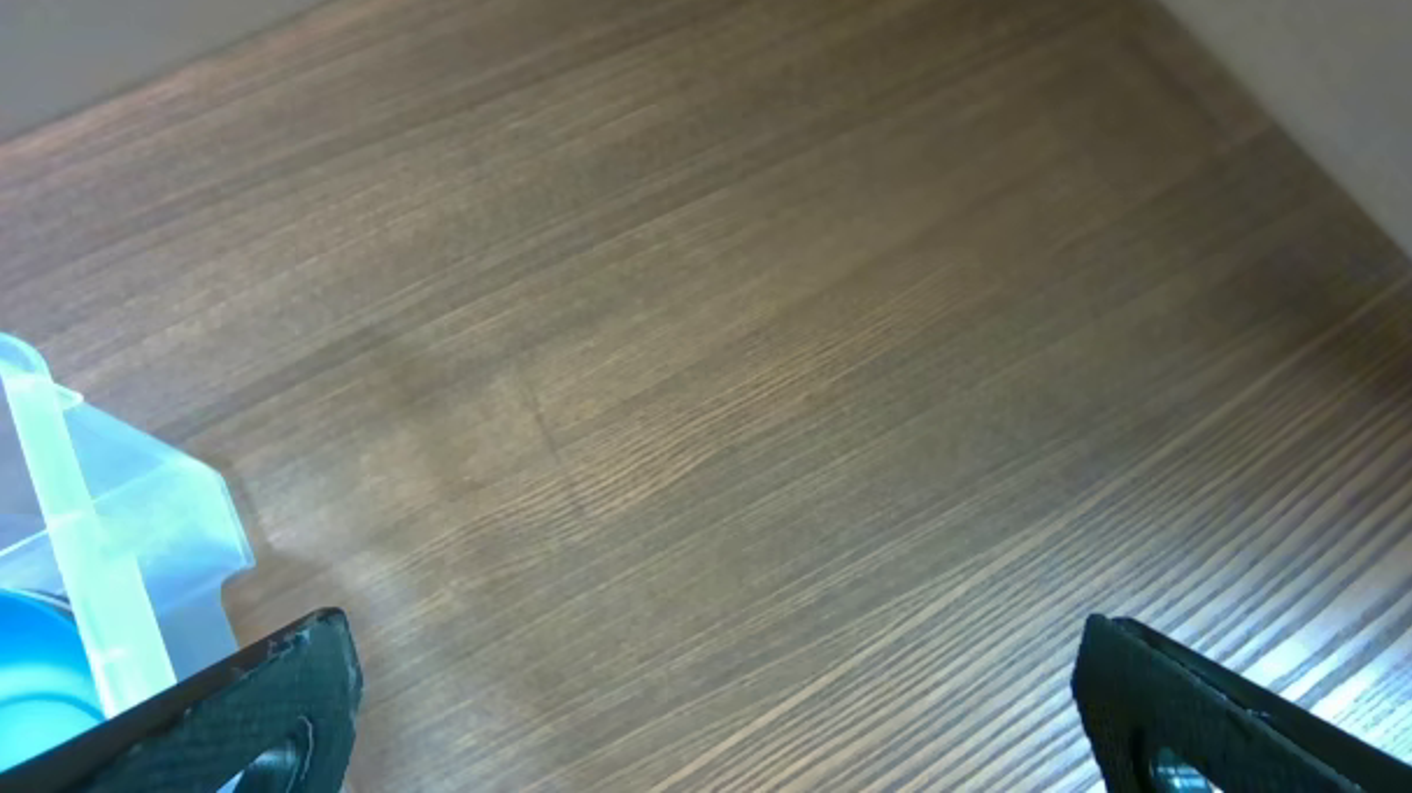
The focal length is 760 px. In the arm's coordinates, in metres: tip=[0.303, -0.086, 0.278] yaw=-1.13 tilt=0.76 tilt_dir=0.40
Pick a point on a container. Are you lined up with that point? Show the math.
Container: pixel (115, 549)
Spot straight below the gripper: (709, 637)
Offset right in the picture ~ -0.207 m
Offset up in the picture ~ 0.026 m
Picture right, in the arm's axes = (cos(yaw), sin(yaw)) = (cos(-1.13), sin(-1.13)) = (0.427, -0.904)
Picture up, in the arm's axes = (-sin(yaw), cos(yaw)) = (0.904, 0.427)
Move = offset right * picture right + offset up * picture up = -0.207 * (0.427, -0.904) + 0.026 * (0.904, 0.427) = (-0.065, 0.198) m
Target = tip + move = (0.303, -0.086) + (-0.065, 0.198) = (0.238, 0.112) m
Length of the move = sqrt((-0.065)**2 + 0.198**2) = 0.208 m
Lined up (within 0.02 m)? 0.208 >= 0.02, so no
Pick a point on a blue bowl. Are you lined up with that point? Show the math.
Blue bowl: pixel (47, 687)
Spot straight below the gripper: (709, 637)
Offset right in the picture ~ -0.267 m
Offset up in the picture ~ -0.022 m
Picture right, in the arm's axes = (cos(yaw), sin(yaw)) = (cos(-1.13), sin(-1.13)) = (0.427, -0.904)
Picture up, in the arm's axes = (-sin(yaw), cos(yaw)) = (0.904, 0.427)
Move = offset right * picture right + offset up * picture up = -0.267 * (0.427, -0.904) + (-0.022) * (0.904, 0.427) = (-0.134, 0.232) m
Target = tip + move = (0.303, -0.086) + (-0.134, 0.232) = (0.169, 0.146) m
Length of the move = sqrt((-0.134)**2 + 0.232**2) = 0.268 m
Lined up (within 0.02 m)? 0.268 >= 0.02, so no
